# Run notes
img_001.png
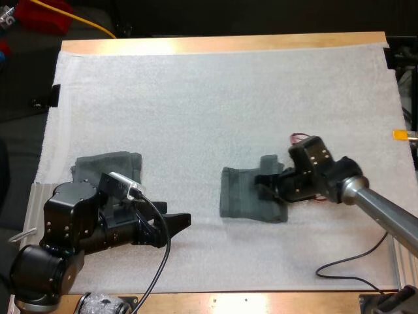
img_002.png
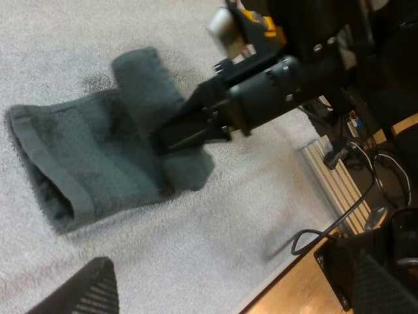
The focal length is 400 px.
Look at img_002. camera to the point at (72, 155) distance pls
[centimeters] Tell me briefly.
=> Its depth is about 40.7 centimetres.
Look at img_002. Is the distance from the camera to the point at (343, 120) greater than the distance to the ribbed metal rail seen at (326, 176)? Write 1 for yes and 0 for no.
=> 1
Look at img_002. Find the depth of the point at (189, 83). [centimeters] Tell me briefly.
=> Close to 55.6 centimetres.
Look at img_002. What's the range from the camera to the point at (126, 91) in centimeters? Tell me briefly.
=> 38.5 centimetres or so.
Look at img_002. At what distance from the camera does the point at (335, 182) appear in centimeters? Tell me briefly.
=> 64.4 centimetres from the camera.
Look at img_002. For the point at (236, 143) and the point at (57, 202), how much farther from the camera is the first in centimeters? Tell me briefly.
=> The point at (236, 143) is 18.8 centimetres farther back.
